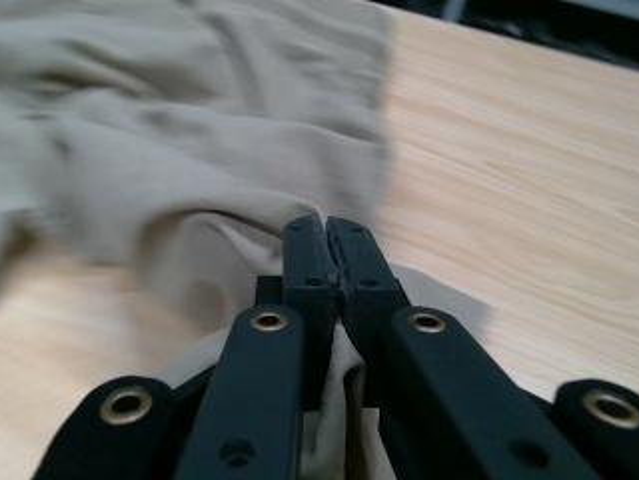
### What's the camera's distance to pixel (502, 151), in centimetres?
~28.1 centimetres

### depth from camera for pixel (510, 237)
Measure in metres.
~0.235 metres

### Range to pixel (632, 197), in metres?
~0.267 metres

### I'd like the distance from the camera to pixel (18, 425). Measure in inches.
~6.0 inches

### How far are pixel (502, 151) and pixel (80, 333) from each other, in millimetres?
~258 millimetres

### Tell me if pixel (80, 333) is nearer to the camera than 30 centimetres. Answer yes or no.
Yes

